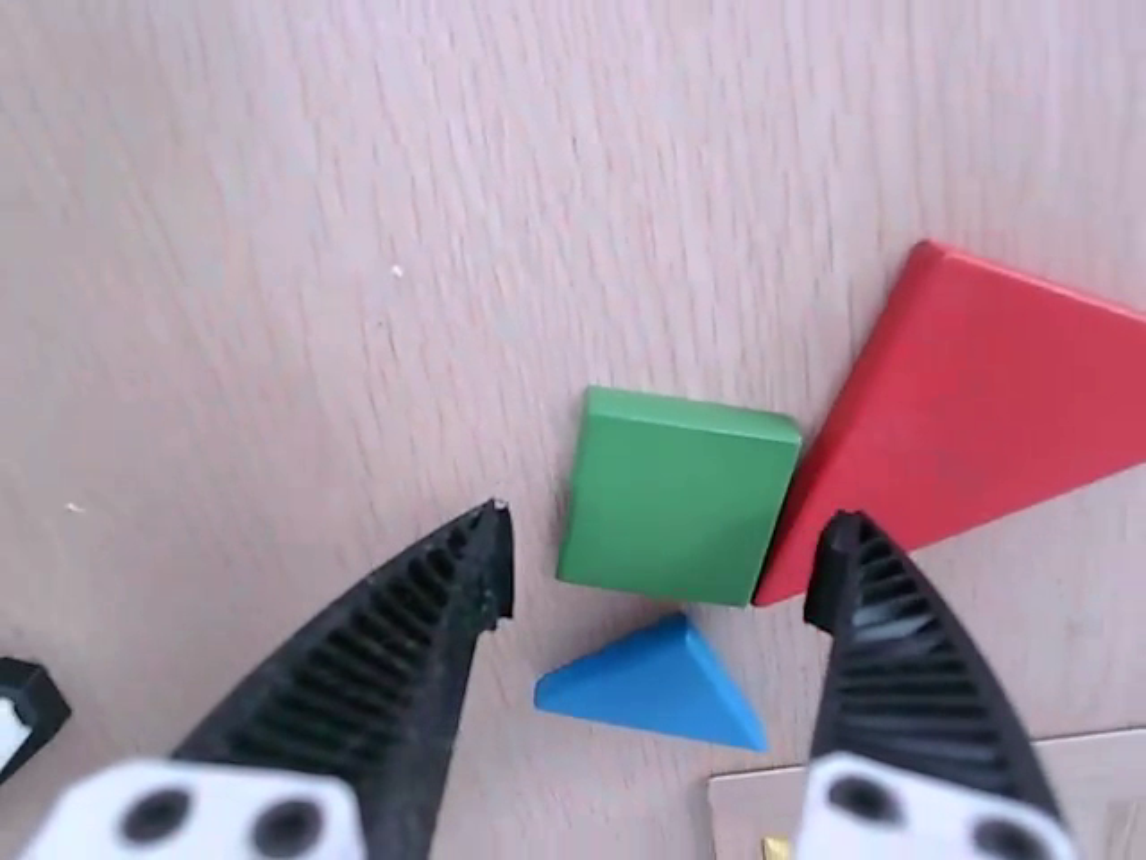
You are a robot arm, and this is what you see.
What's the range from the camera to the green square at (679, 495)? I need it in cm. From where the picture was taken, the green square at (679, 495) is about 13.7 cm away.
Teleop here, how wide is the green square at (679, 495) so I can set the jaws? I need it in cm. The green square at (679, 495) is approximately 3.6 cm in width.
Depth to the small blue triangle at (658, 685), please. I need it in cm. The small blue triangle at (658, 685) lies at roughly 15.6 cm from the camera.
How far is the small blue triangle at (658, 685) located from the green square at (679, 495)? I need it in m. The small blue triangle at (658, 685) and the green square at (679, 495) sit about 0.042 m from each other.
